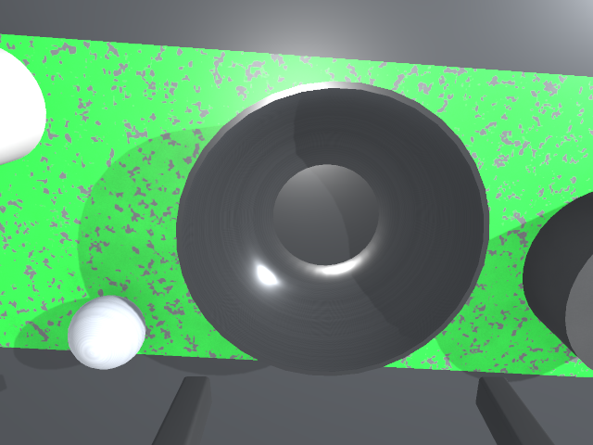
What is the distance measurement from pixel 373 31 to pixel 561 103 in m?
0.118

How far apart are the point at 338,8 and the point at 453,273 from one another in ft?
0.524

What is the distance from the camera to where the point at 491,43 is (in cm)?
24.4

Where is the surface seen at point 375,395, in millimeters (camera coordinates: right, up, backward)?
(58, -127, -319)

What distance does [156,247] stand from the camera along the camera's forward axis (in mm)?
280

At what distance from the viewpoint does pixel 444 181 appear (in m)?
0.237

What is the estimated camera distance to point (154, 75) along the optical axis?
247 millimetres

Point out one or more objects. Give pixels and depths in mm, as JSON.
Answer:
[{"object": "bowl", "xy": [333, 228], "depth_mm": 273}, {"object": "ball", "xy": [107, 332], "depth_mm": 253}]

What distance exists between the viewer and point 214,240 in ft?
0.820

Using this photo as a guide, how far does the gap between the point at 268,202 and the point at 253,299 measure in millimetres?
60

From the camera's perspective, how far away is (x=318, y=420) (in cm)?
32.6

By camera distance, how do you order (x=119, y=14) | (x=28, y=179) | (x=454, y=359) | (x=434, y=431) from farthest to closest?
(x=434, y=431) > (x=454, y=359) > (x=28, y=179) > (x=119, y=14)

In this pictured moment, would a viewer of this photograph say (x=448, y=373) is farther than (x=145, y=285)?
Yes

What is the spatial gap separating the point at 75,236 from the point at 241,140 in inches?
5.27

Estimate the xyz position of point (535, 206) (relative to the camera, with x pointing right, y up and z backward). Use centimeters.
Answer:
(15.0, 1.0, -27.4)

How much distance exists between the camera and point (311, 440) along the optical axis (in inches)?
13.05

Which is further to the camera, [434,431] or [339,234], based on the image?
[434,431]

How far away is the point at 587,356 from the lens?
0.829 ft
